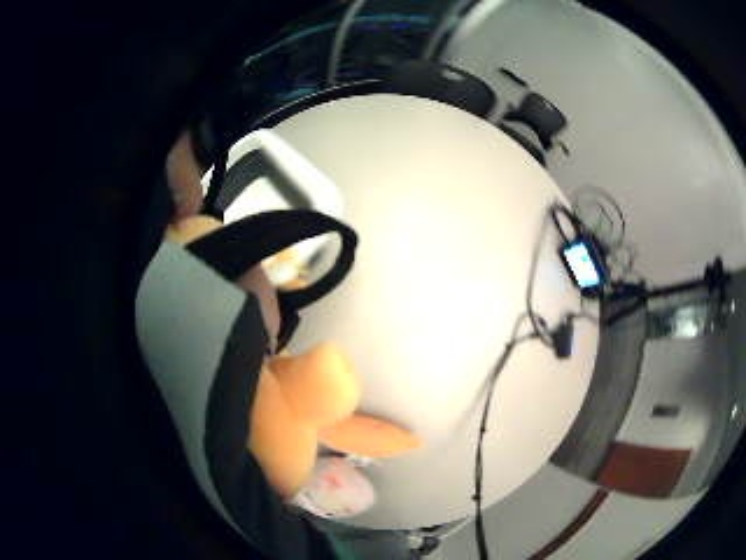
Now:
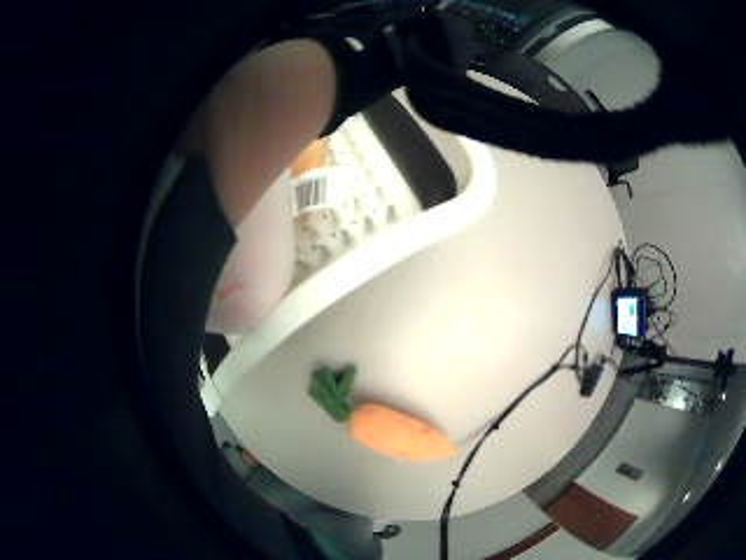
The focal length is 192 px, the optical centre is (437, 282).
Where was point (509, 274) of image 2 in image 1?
[419, 269]
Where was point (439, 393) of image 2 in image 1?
[386, 391]
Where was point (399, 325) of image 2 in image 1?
[333, 339]
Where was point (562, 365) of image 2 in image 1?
[520, 338]
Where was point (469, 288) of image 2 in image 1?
[382, 293]
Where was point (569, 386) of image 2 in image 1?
[541, 355]
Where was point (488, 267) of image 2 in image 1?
[396, 269]
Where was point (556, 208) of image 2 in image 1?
[462, 193]
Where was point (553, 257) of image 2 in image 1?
[468, 239]
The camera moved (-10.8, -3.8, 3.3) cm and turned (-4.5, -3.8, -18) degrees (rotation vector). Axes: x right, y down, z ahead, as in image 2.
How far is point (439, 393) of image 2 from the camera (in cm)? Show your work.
Same point in image 1: (386, 391)
Lens distortion: too large to triangulate
Estimated depth ≈ 23.9 cm
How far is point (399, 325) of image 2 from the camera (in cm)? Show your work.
Same point in image 1: (333, 339)
Lens distortion: too large to triangulate
Estimated depth ≈ 23.3 cm
